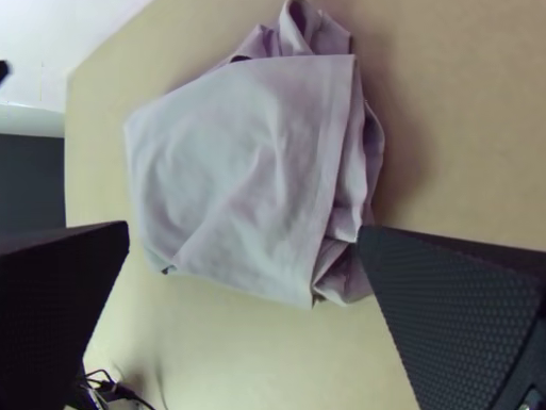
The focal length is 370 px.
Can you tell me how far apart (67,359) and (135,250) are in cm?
45.8

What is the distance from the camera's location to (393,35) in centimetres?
23.1

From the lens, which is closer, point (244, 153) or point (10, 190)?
point (244, 153)

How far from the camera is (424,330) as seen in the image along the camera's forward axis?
77 millimetres

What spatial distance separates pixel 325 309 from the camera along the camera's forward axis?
29.0 cm

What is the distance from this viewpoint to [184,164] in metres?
0.342

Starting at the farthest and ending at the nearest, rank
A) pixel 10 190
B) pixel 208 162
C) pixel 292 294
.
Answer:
pixel 10 190 → pixel 208 162 → pixel 292 294

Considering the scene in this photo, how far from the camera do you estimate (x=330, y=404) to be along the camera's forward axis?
0.954 feet

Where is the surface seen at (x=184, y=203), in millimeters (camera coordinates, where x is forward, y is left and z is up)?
(353, 86, 0)

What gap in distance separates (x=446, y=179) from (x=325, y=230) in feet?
0.284

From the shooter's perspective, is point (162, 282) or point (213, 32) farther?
point (162, 282)

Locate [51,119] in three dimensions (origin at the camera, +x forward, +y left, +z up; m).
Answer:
(1.149, 0.818, 0.289)

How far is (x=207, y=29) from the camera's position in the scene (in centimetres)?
36.8

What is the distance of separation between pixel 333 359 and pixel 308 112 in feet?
0.661

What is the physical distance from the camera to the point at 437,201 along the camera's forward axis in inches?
8.84

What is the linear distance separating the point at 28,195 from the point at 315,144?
1.658 meters

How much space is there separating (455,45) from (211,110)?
19.8cm

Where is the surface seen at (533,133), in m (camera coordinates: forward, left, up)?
(0.176, -0.158, 0.034)

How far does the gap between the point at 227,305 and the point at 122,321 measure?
29.2 centimetres

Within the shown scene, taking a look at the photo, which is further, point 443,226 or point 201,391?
point 201,391

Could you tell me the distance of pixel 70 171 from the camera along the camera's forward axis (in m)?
0.706

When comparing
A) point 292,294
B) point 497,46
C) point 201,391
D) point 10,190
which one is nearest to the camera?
point 497,46

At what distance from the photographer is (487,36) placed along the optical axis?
18.6 cm
